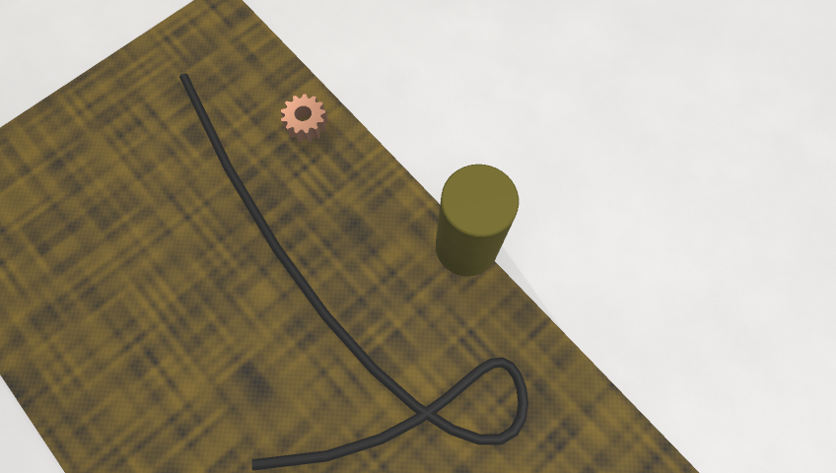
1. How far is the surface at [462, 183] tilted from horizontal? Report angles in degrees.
0°
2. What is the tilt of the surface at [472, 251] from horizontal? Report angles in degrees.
90°
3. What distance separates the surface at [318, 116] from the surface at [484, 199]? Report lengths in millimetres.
118 mm
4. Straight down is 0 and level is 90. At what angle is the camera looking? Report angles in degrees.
18°
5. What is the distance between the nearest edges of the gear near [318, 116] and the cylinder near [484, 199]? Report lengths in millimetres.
83 mm
